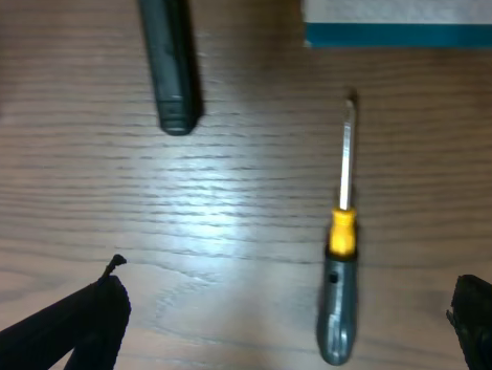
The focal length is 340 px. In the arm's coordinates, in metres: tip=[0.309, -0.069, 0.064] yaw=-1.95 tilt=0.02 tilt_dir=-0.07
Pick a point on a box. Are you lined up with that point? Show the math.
Box: at (354, 19)
Spot straight below the gripper: (288, 188)
Gap right in the picture: about 0.022 m
Gap up in the picture: about 0.074 m
Picture right, in the arm's axes = (cos(yaw), sin(yaw)) = (cos(-1.95), sin(-1.95)) = (-0.370, -0.929)
Picture up, in the arm's axes = (-sin(yaw), cos(yaw)) = (0.929, -0.370)
Move = gap right * picture right + gap up * picture up = 0.022 * (-0.370, -0.929) + 0.074 * (0.929, -0.370) = (0.061, -0.048) m
Target = tip + move = (0.309, -0.069) + (0.061, -0.048) = (0.370, -0.117) m
Length of the move = sqrt(0.061^2 + (-0.048)^2) = 0.078 m
Lined up (within 0.02 m)? 0.078 >= 0.02, so no
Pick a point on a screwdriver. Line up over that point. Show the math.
Screwdriver: at (337, 313)
Spot straight below the gripper: (288, 188)
Gap right in the picture: about 0.026 m
Gap up in the picture: about -0.063 m
Picture right, in the arm's axes = (cos(yaw), sin(yaw)) = (cos(-1.95), sin(-1.95)) = (-0.370, -0.929)
Picture up, in the arm's axes = (-sin(yaw), cos(yaw)) = (0.929, -0.370)
Move = gap right * picture right + gap up * picture up = 0.026 * (-0.370, -0.929) + (-0.063) * (0.929, -0.370) = (-0.068, -0.001) m
Target = tip + move = (0.309, -0.069) + (-0.068, -0.001) = (0.241, -0.070) m
Length of the move = sqrt((-0.068)^2 + (-0.001)^2) = 0.068 m
Lined up already (within 0.02 m)? 0.068 >= 0.02, so no
